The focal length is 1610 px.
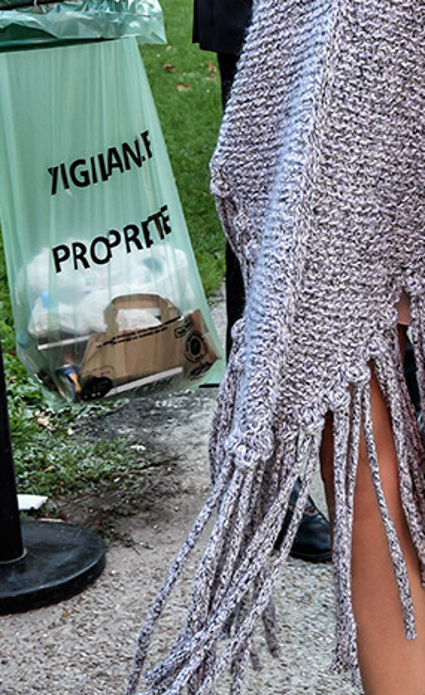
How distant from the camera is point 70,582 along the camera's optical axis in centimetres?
340

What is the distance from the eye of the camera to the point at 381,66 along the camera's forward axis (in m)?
2.17

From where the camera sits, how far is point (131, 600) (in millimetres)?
3383

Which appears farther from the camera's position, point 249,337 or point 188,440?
point 188,440

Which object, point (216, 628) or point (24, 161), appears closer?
point (216, 628)

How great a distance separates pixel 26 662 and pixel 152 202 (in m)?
1.17

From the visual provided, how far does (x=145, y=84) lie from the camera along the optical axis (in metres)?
3.81

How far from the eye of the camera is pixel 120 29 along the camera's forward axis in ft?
12.1

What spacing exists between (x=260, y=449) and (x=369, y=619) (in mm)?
290

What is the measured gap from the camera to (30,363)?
149 inches

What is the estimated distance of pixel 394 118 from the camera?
86.3 inches

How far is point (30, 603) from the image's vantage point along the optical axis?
11.1 ft

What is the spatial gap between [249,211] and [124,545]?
55.7 inches

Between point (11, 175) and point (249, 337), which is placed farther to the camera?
point (11, 175)

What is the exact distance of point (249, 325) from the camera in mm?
2252

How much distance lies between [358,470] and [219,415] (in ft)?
0.80

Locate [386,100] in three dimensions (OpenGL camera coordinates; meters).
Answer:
(0.24, 0.34, -2.18)

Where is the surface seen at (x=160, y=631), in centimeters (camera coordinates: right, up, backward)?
(-10, -55, -327)

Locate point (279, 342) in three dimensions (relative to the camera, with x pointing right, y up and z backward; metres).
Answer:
(0.09, 0.01, -2.19)

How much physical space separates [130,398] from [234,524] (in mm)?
1977

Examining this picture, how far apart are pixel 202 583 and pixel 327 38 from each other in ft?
2.54
